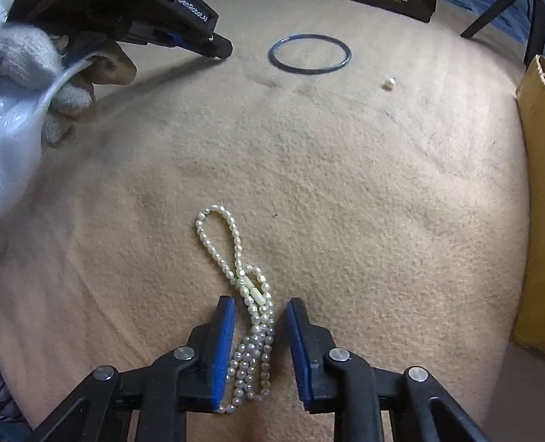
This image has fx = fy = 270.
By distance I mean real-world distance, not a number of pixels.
Prompt: How far apart, point to point, are the spot at [131, 114] and the spot at [369, 25]? Roughly is fine.
Response: Roughly 26cm.

Prompt: Does the spot at [131, 114] fall at a range of less than 45cm from the camera?
Response: Yes.

Prompt: What's the distance to the spot at [283, 132] from the camera position? Roughly is fine.
Response: Roughly 16cm.

Prompt: From this vantage point, how far off is the spot at [341, 295]? Roughly is fine.
Response: Roughly 12cm.

Prompt: Depth of the spot at [264, 272] from the viewer? Roughly is fine.
Response: Roughly 13cm.

Prompt: Camera-to-spot at [369, 25] range? Roughly is fine.
Response: Roughly 22cm.

